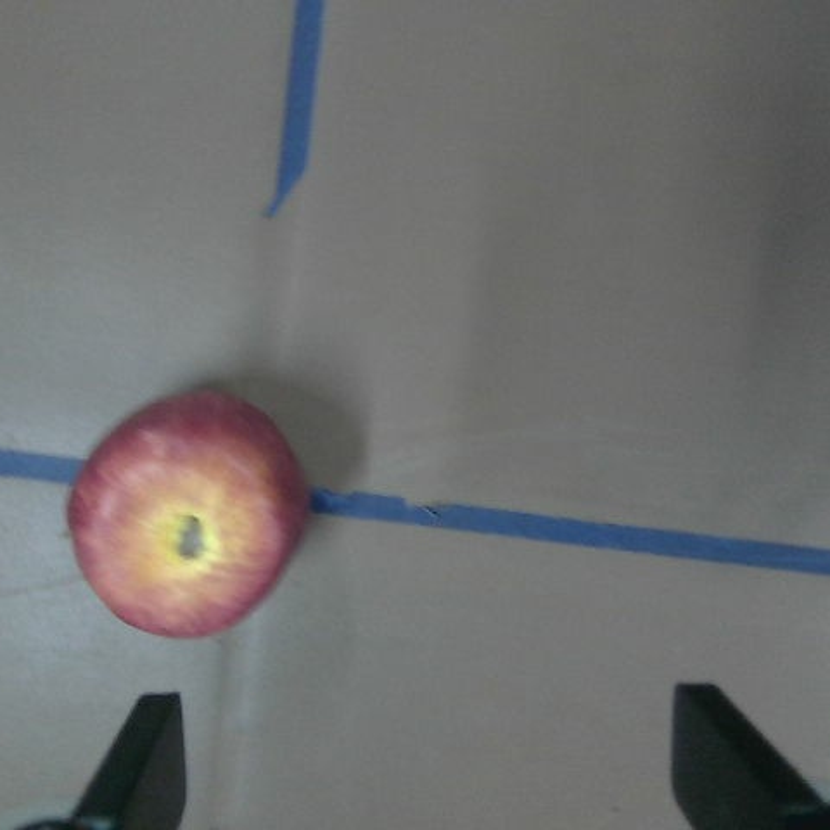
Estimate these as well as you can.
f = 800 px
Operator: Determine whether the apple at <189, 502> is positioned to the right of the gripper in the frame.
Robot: nope
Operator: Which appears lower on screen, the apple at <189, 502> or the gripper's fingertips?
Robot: The gripper's fingertips.
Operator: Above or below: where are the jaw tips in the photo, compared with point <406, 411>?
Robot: Below.
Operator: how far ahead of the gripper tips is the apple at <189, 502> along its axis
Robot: Approximately 8.4 cm.
